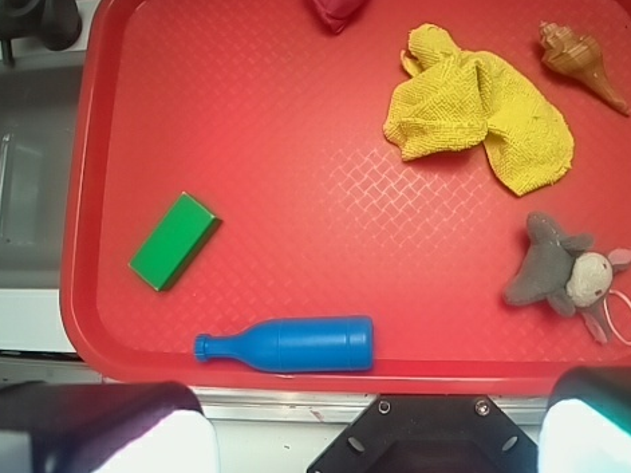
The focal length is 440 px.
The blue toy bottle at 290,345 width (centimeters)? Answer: Around 3.1 centimeters, I'd say.
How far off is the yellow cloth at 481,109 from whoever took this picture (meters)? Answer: It's 0.269 meters away.
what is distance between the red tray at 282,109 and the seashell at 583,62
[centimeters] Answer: Estimated: 20.9 centimeters.
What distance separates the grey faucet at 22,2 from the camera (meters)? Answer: That's 0.292 meters.
